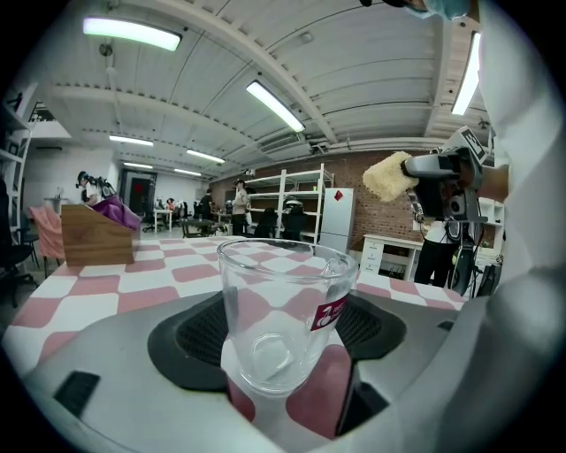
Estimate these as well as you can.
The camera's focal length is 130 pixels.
**How far does the spot at pixel (395, 233) lie from the point of view of this shot? Use metres.**
2.2

**Tell me which of the spot at pixel (180, 151) and the scrubber seen at (388, 176) is more distant from the lens.**
spot at pixel (180, 151)

**Which has the larger distance to the camera, the spot at pixel (194, 188) or the spot at pixel (393, 228)?**
spot at pixel (194, 188)

**Need the closer of the spot at pixel (332, 162) and the spot at pixel (378, 238) to the camera.**
spot at pixel (378, 238)

**Please give distance of the spot at pixel (395, 233) from the scrubber seen at (388, 176). Use metres.**
2.9

**Work out how far the spot at pixel (366, 134) is from the camera's viewpoint. Use metres.**
2.4

